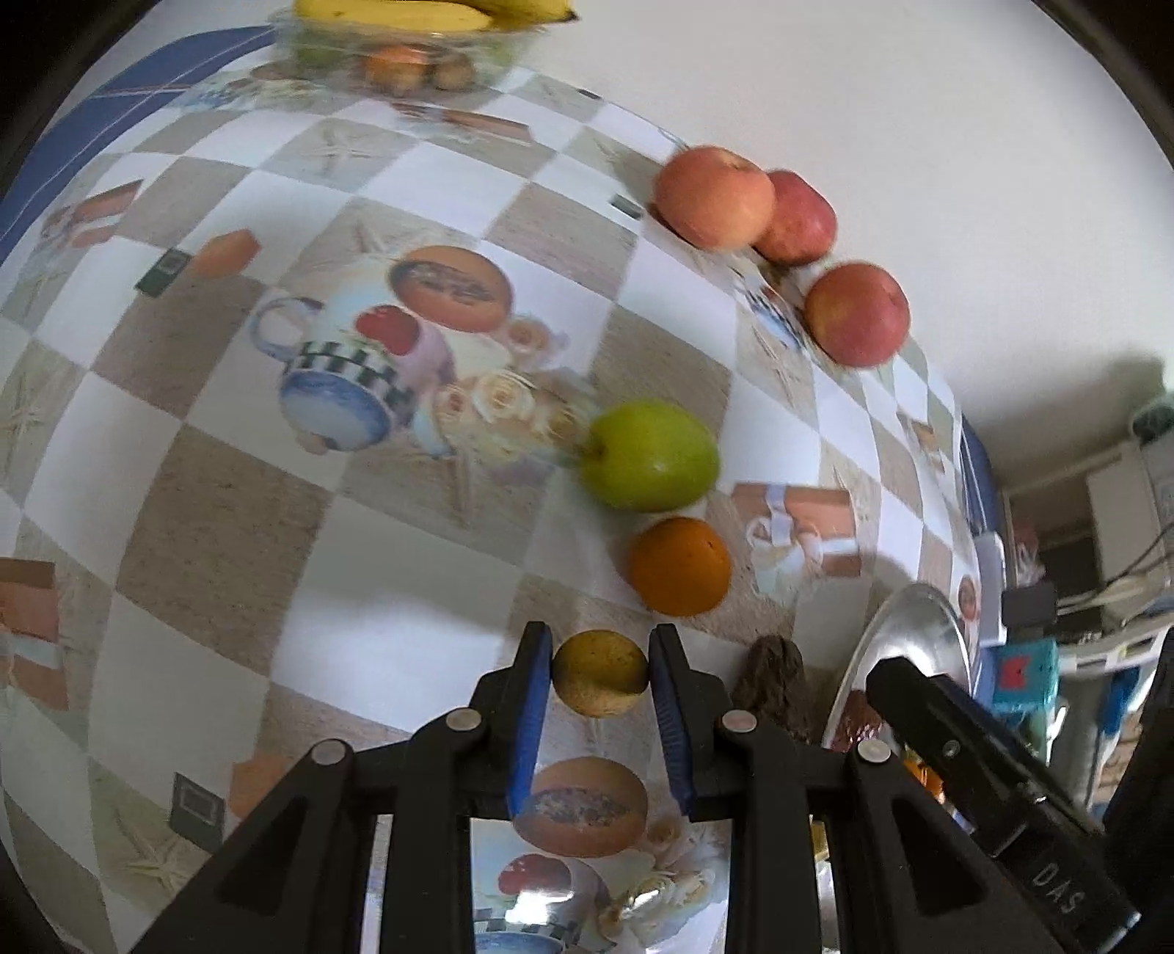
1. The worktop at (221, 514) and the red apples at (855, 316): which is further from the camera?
the red apples
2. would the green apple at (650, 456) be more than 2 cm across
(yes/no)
yes
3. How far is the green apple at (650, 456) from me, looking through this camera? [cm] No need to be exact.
14 cm
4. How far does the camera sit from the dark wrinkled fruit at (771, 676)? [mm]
159 mm
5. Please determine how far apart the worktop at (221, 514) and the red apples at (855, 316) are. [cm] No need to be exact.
34 cm
